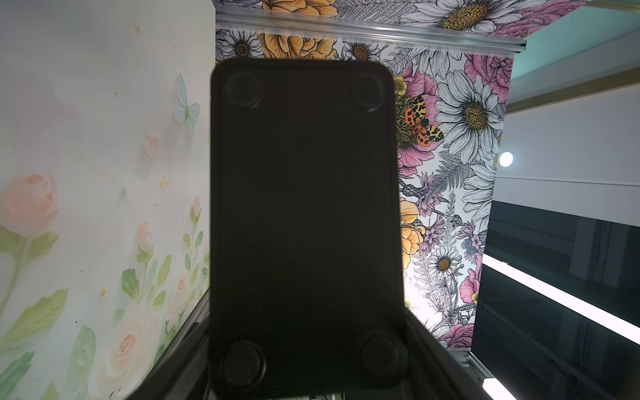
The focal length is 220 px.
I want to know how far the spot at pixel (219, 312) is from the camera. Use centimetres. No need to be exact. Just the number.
7
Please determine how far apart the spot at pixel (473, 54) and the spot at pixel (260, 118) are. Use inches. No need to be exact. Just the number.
38
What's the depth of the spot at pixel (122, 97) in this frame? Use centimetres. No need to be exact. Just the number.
29
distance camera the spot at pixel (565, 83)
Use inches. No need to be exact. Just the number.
60
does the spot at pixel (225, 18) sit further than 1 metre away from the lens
no
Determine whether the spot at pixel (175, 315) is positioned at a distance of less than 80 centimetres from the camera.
yes
